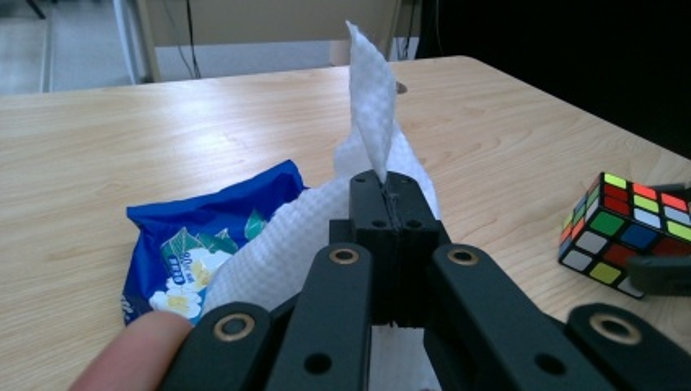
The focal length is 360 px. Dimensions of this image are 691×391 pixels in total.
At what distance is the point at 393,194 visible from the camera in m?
0.100

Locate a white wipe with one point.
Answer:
[370,105]

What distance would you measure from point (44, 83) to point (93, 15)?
4.024 feet

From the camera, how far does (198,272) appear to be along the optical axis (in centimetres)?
18.3

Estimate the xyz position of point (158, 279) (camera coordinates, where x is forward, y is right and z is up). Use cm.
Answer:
(17.2, -9.1, -4.1)

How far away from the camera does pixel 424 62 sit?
593mm

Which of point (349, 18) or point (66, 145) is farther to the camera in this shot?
point (349, 18)

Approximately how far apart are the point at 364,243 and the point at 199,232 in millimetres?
161

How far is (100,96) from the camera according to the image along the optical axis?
0.370 meters

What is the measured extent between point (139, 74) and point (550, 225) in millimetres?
1697

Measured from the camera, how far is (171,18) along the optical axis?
4.336 ft

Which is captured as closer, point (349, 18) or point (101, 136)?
point (101, 136)

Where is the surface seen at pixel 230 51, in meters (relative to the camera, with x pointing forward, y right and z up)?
(1.512, -0.492, 0.620)

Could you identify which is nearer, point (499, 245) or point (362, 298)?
point (362, 298)

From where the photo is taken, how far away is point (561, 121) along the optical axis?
0.475 metres

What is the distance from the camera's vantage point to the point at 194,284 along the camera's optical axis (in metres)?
0.176

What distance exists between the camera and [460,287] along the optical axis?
0.065 metres

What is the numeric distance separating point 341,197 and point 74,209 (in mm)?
218
